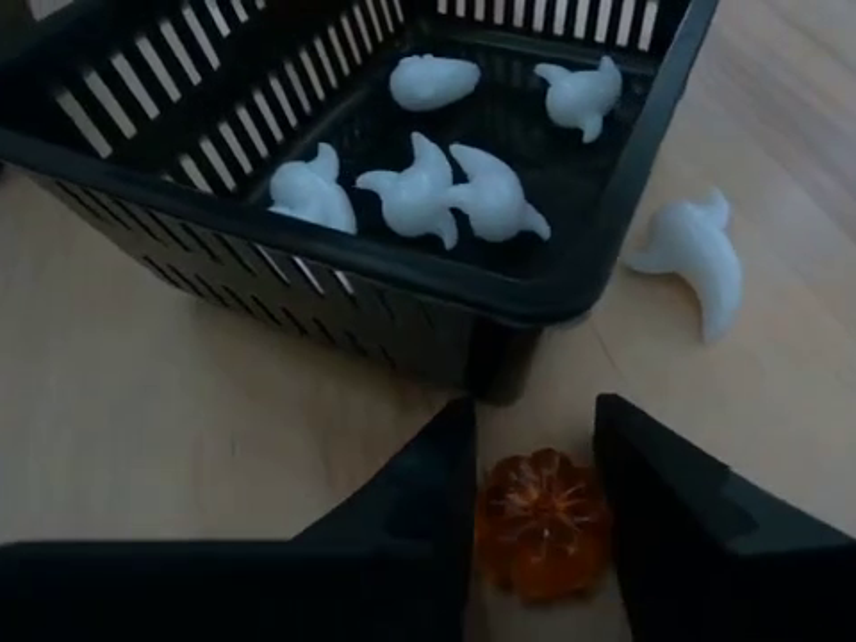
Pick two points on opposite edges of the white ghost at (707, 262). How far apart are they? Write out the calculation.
Actual span ≈ 2.7 cm
Endpoints: (656, 211), (740, 294)
Span in the image = sqrt((740 - 656)^2 + (294 - 211)^2) = 118 px
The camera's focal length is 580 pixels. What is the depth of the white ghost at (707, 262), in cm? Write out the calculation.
Distance = focal length * actual span / span in the image = 580 * 2.7 / 118 = 13.3 cm
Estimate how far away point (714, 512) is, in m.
0.064
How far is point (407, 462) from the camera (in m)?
0.078
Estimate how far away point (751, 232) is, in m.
0.137
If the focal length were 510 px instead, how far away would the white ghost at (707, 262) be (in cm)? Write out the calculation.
Distance = focal length * actual span / span in the image = 510 * 2.7 / 118 = 11.7 cm
